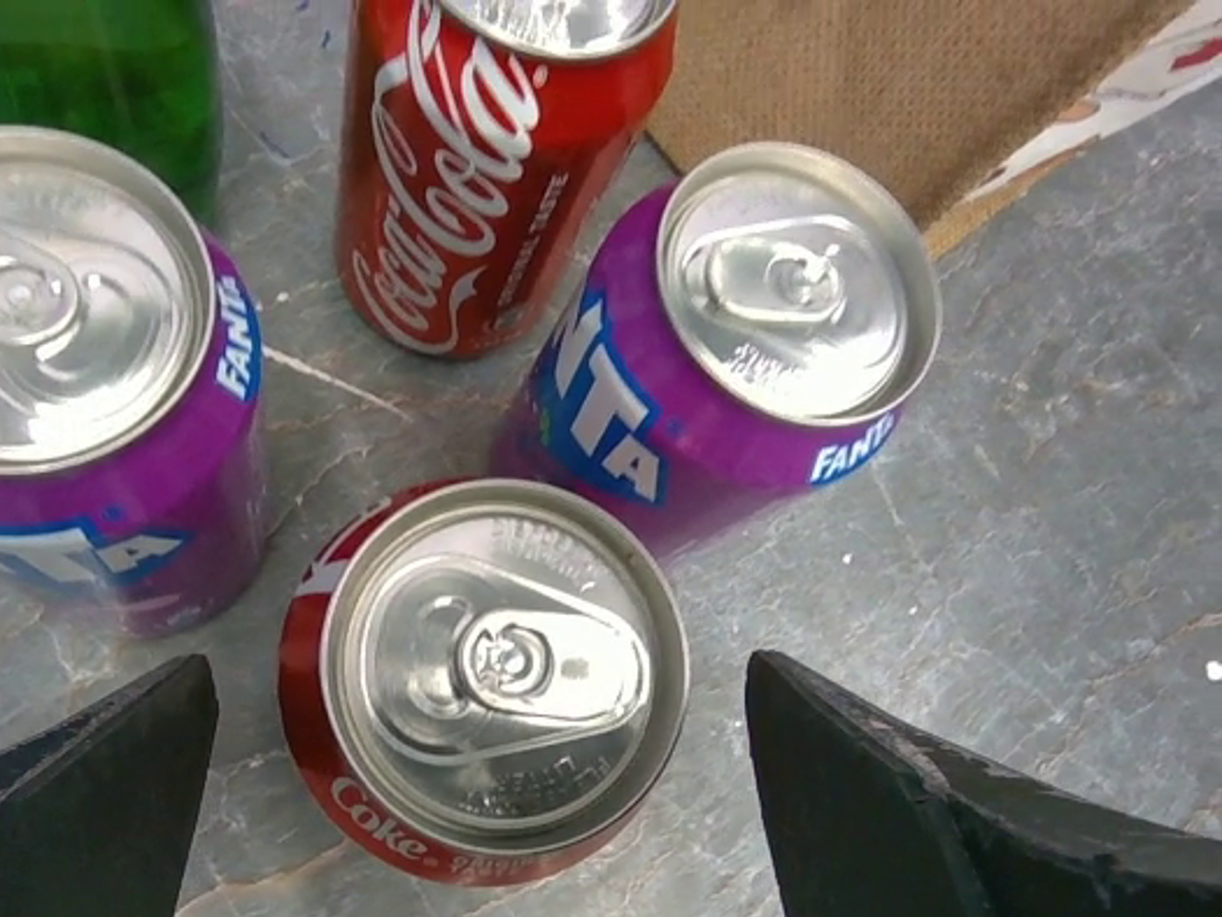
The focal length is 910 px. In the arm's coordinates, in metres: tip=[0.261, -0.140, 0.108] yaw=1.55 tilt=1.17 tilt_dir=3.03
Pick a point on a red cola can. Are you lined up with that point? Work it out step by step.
Red cola can: at (485, 652)
Spot straight below the gripper: (477, 673)
Gap right in the picture ≈ -0.003 m
Gap up in the picture ≈ 0.001 m
Picture right, in the arm's axes = (cos(yaw), sin(yaw)) = (cos(1.55), sin(1.55)) = (0.021, 1.000)
Picture up, in the arm's axes = (-sin(yaw), cos(yaw)) = (-1.000, 0.021)
Move = gap right × picture right + gap up × picture up = -0.003 × (0.021, 1.000) + 0.001 × (-1.000, 0.021) = (-0.001, -0.003) m
Goal = tip + move = (0.261, -0.140) + (-0.001, -0.003) = (0.260, -0.143) m
Length of the move = √((-0.001)² + (-0.003)²) = 0.003 m
Lined up (within 0.02 m)? 0.003 < 0.02, so yes
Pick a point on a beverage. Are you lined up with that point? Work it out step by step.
Beverage: at (494, 115)
Spot straight below the gripper: (477, 673)
Gap right in the picture ≈ 0.000 m
Gap up in the picture ≈ 0.100 m
Picture right, in the arm's axes = (cos(yaw), sin(yaw)) = (cos(1.55), sin(1.55)) = (0.021, 1.000)
Picture up, in the arm's axes = (-sin(yaw), cos(yaw)) = (-1.000, 0.021)
Move = gap right × picture right + gap up × picture up = 0.000 × (0.021, 1.000) + 0.100 × (-1.000, 0.021) = (-0.100, 0.002) m
Goal = tip + move = (0.261, -0.140) + (-0.100, 0.002) = (0.161, -0.138) m
Length of the move = √((-0.100)² + 0.002²) = 0.100 m
Lined up (within 0.02 m)? 0.100 ≥ 0.02, so no
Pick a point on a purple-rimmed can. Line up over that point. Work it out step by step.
Purple-rimmed can: at (739, 354)
Spot straight below the gripper: (477, 673)
Gap right in the picture ≈ 0.040 m
Gap up in the picture ≈ 0.052 m
Picture right, in the arm's axes = (cos(yaw), sin(yaw)) = (cos(1.55), sin(1.55)) = (0.021, 1.000)
Picture up, in the arm's axes = (-sin(yaw), cos(yaw)) = (-1.000, 0.021)
Move = gap right × picture right + gap up × picture up = 0.040 × (0.021, 1.000) + 0.052 × (-1.000, 0.021) = (-0.051, 0.041) m
Goal = tip + move = (0.261, -0.140) + (-0.051, 0.041) = (0.210, -0.099) m
Length of the move = √((-0.051)² + 0.041²) = 0.065 m
Lined up already (within 0.02 m)? 0.065 ≥ 0.02, so no
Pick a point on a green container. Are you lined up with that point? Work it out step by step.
Green container: at (112, 70)
Spot straight below the gripper: (477, 673)
Gap right in the picture ≈ -0.070 m
Gap up in the picture ≈ 0.117 m
Picture right, in the arm's axes = (cos(yaw), sin(yaw)) = (cos(1.55), sin(1.55)) = (0.021, 1.000)
Picture up, in the arm's axes = (-sin(yaw), cos(yaw)) = (-1.000, 0.021)
Move = gap right × picture right + gap up × picture up = -0.070 × (0.021, 1.000) + 0.117 × (-1.000, 0.021) = (-0.118, -0.068) m
Goal = tip + move = (0.261, -0.140) + (-0.118, -0.068) = (0.143, -0.208) m
Length of the move = √((-0.118)² + (-0.068)²) = 0.136 m
Lined up (within 0.02 m)? 0.136 ≥ 0.02, so no
